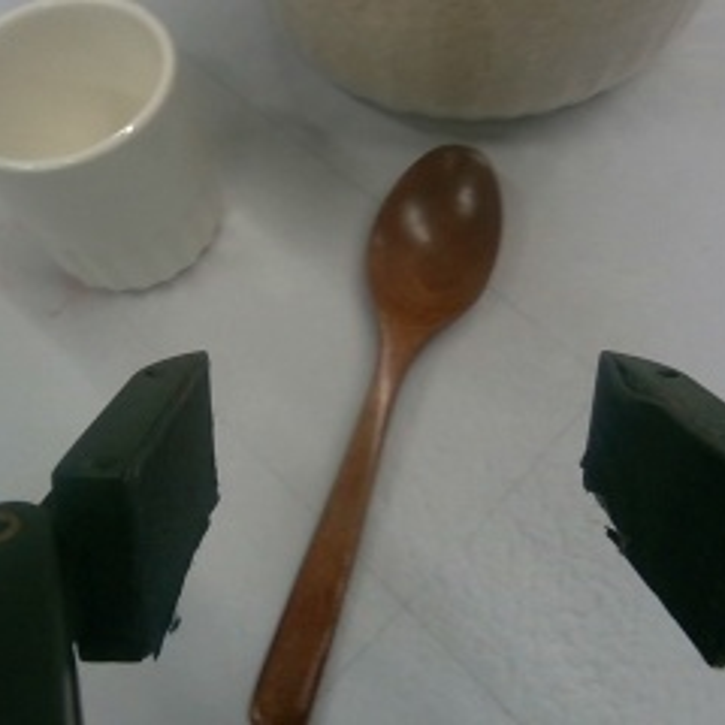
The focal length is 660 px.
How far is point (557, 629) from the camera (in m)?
0.18
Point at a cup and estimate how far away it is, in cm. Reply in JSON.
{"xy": [70, 125], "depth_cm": 21.6}
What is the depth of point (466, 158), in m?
0.22
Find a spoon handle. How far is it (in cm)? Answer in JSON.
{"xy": [294, 672], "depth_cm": 17.5}
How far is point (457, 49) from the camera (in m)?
0.19
